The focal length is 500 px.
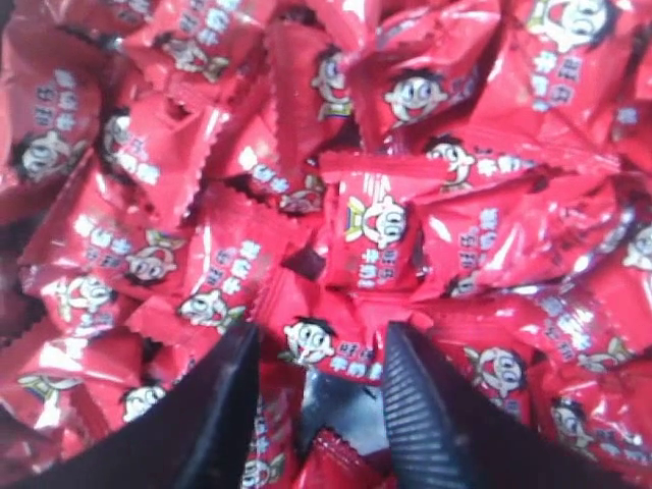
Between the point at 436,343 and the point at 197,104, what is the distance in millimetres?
82

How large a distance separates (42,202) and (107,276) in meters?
0.022

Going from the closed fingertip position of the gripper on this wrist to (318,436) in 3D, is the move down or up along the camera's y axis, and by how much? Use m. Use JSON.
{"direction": "down", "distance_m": 0.027}

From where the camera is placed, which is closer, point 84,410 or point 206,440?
point 206,440

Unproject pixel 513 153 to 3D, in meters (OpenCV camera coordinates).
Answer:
(0.041, -0.015, 0.108)

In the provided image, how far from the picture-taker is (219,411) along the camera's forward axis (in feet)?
0.259

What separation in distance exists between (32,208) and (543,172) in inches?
4.45

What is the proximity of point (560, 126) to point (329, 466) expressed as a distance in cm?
10.2

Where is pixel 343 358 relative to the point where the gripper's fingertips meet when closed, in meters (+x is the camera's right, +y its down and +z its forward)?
(0.005, 0.000, -0.002)

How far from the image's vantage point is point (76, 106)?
4.49 inches

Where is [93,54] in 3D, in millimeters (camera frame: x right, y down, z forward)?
(-53, -39, 117)

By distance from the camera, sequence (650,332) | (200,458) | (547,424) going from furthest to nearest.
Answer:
1. (547,424)
2. (650,332)
3. (200,458)

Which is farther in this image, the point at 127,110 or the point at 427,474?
the point at 127,110

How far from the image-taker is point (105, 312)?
0.396 ft

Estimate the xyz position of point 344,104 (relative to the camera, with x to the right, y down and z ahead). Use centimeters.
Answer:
(0.4, -2.5, 10.7)

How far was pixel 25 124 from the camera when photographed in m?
0.107

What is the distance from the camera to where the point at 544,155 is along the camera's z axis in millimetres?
105

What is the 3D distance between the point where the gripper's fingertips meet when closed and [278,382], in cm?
1.5

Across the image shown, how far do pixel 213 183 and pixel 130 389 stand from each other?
0.177 ft

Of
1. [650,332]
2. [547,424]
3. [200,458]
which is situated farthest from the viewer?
[547,424]

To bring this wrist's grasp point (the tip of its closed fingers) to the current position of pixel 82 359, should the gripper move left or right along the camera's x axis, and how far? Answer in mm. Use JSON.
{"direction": "left", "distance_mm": 55}

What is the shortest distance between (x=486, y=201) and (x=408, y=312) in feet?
0.109

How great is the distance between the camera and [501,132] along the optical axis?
107 millimetres

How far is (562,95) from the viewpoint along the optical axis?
0.319 ft

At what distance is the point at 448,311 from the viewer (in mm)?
125

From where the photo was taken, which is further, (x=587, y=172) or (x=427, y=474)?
(x=587, y=172)

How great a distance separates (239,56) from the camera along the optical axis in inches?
4.22
